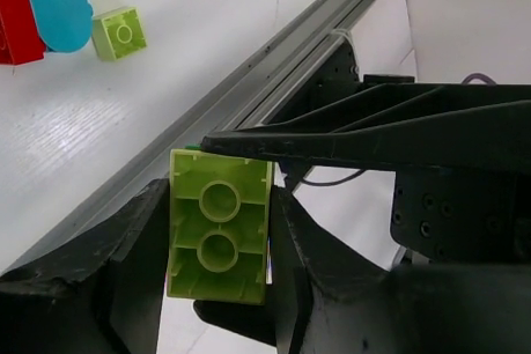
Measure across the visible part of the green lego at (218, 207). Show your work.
Real size ≈ 4.3 cm
Endpoints: (213, 300), (222, 157)
Size in pixels = √((222 - 213)² + (300 - 157)²) = 143 px
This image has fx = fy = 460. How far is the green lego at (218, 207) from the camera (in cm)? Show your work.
Depth = focal length × real size / size in pixels = 460 × 4.3 / 143 = 13.8 cm
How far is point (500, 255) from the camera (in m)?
0.132
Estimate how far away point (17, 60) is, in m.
0.266
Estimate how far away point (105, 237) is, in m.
0.094
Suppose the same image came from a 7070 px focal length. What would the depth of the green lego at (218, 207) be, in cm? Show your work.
Depth = focal length × real size / size in pixels = 7070 × 4.3 / 143 = 212.6 cm
